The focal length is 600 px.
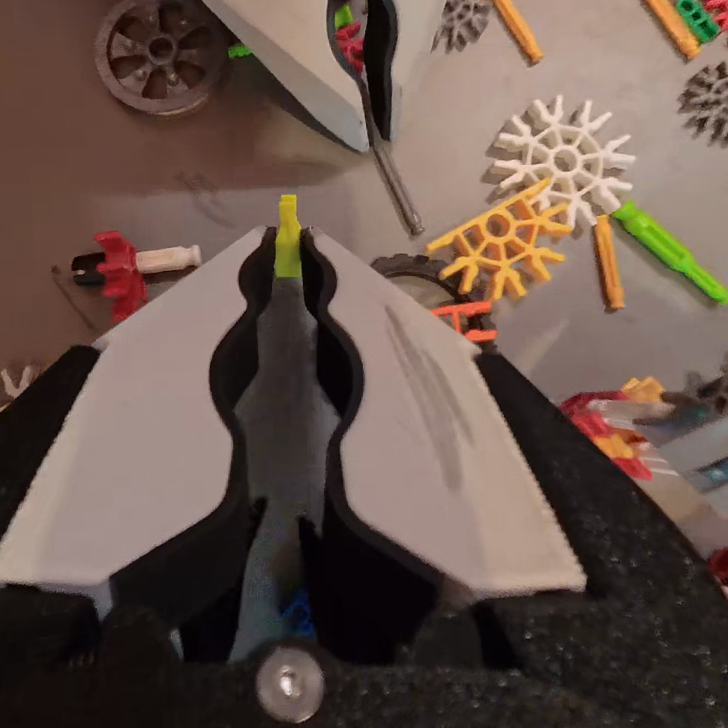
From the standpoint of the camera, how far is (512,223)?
0.519 feet

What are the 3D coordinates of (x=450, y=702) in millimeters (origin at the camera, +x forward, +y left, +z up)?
(55, -7, -28)

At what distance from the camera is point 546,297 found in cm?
17.2

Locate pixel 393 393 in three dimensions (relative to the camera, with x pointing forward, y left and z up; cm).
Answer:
(9.0, -0.4, -0.4)

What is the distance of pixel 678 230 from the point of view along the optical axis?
6.91 inches

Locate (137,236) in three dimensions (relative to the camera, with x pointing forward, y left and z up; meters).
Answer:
(0.162, 0.065, 0.037)

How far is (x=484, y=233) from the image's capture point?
0.517 feet

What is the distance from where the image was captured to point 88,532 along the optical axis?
0.221 feet

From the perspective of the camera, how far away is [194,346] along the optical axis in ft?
0.307

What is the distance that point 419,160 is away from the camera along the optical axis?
0.170 m

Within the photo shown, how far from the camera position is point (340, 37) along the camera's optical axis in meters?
0.165

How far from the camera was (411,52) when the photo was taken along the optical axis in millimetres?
138
